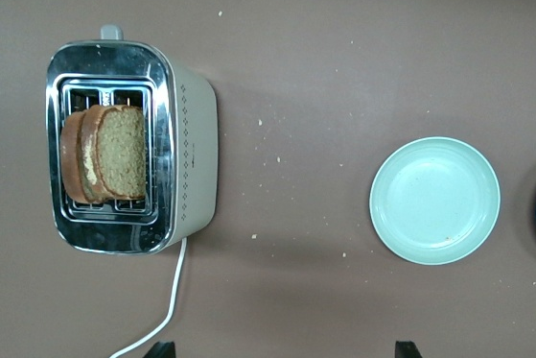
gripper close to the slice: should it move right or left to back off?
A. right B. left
A

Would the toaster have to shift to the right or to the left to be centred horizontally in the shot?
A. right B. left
A

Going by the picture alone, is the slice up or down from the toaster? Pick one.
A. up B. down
B

